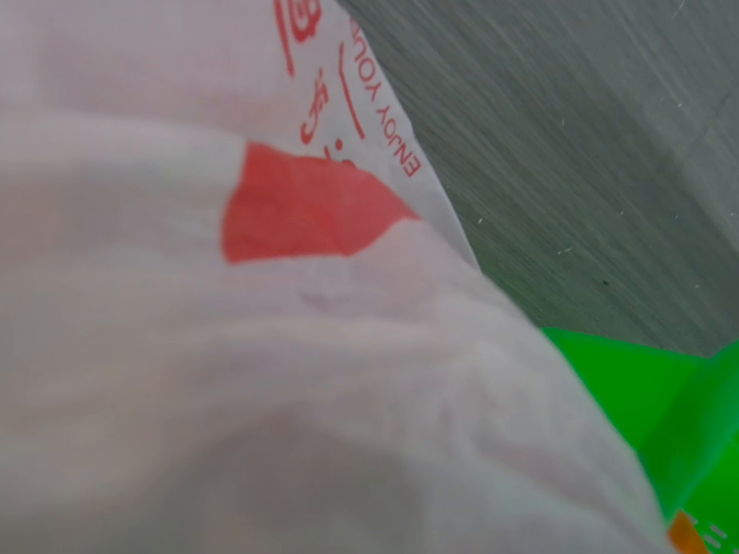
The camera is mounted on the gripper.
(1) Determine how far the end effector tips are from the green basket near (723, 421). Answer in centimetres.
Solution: 9.6
